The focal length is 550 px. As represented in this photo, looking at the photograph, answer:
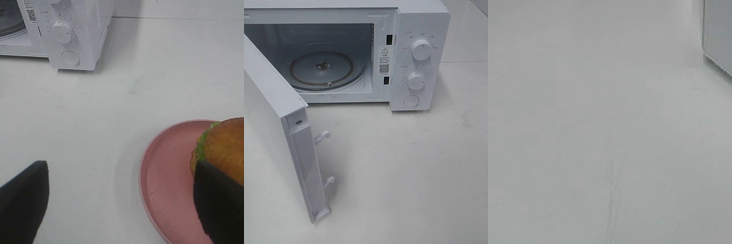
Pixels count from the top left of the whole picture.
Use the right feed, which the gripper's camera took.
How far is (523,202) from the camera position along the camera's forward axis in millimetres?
467

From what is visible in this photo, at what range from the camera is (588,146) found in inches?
19.81

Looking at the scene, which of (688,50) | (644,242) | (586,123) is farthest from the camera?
(688,50)

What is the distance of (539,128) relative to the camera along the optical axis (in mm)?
527

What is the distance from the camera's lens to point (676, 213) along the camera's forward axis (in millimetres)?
439

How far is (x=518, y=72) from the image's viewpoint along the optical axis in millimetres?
589

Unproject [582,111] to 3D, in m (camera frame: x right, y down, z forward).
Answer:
(-0.026, -0.010, 0.538)

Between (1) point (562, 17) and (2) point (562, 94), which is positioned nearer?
(2) point (562, 94)

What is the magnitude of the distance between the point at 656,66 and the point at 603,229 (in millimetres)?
205

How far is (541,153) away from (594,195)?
72 millimetres

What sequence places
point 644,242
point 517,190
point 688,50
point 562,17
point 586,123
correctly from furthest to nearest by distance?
point 562,17
point 688,50
point 586,123
point 517,190
point 644,242

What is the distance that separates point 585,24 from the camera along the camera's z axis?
2.102ft

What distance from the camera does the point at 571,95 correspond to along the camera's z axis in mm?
556

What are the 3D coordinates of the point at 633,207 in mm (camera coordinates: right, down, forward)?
(19, 70, 449)

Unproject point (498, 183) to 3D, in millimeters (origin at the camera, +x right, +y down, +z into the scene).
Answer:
(-94, 52, 484)

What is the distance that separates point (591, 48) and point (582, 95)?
0.075 meters

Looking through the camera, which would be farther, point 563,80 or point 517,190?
point 563,80

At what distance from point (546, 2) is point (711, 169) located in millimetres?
324

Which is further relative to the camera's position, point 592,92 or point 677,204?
point 592,92

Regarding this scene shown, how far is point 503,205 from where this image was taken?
467 mm

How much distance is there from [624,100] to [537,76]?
0.101 meters

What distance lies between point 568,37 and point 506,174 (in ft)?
0.650

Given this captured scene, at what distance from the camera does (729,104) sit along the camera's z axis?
1.712 feet
